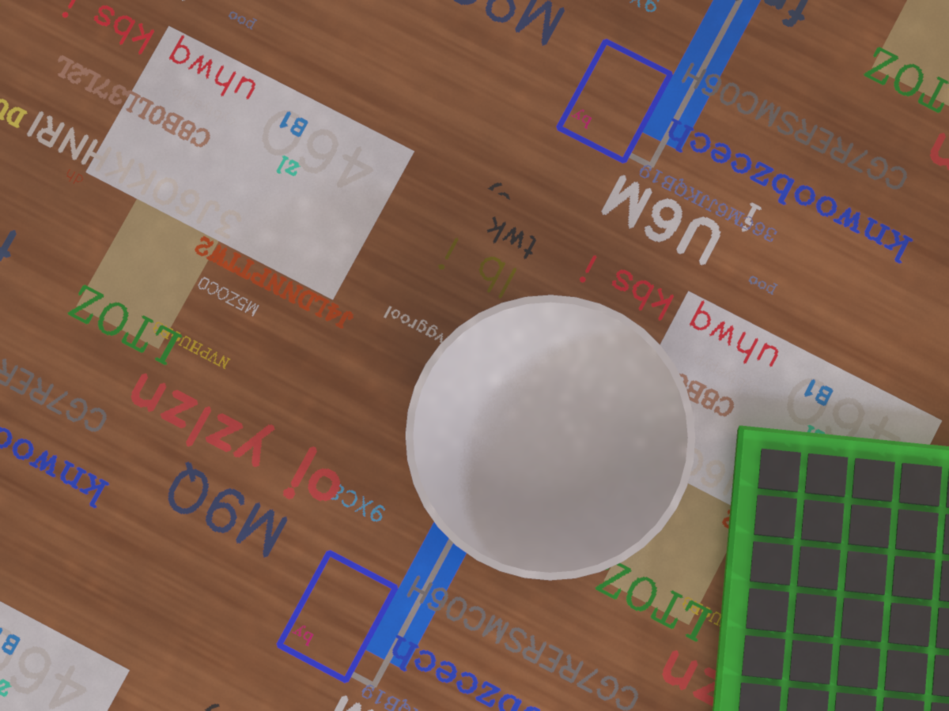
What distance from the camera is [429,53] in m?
1.369

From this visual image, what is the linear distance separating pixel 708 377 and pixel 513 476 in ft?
0.297

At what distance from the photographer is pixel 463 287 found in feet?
4.427

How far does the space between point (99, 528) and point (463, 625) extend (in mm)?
153

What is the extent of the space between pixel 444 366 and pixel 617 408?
7.5 cm

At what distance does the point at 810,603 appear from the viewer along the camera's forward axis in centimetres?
130.6

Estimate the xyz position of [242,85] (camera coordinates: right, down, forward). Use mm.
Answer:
(-97, -113, 1366)

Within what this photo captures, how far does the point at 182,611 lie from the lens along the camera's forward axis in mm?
1322

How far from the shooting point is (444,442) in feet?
4.342

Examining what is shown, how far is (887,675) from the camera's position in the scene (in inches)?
51.20

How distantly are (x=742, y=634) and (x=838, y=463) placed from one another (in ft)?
0.261

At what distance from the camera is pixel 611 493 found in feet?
4.355

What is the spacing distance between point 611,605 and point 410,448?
0.345 feet

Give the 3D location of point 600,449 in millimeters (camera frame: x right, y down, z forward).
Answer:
(51, 38, 1332)

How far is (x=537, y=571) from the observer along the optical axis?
1.294 metres

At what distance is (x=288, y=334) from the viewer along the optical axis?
134.5 centimetres

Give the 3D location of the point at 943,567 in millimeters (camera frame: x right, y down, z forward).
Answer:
(188, 85, 1309)

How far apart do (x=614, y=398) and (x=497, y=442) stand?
0.051m
